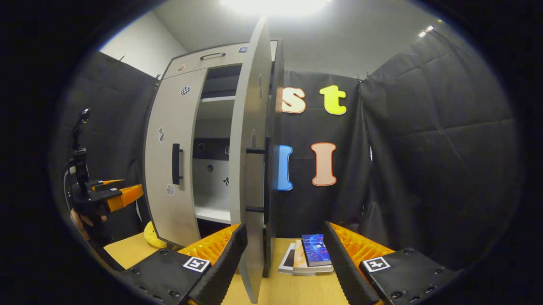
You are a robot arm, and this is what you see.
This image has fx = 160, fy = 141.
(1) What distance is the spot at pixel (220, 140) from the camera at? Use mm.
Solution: 790
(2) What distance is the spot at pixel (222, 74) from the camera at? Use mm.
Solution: 554
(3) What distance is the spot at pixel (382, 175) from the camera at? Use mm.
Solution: 724
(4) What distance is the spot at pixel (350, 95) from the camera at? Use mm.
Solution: 981
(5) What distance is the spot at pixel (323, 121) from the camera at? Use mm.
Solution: 996
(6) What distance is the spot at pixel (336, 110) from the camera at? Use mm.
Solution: 991
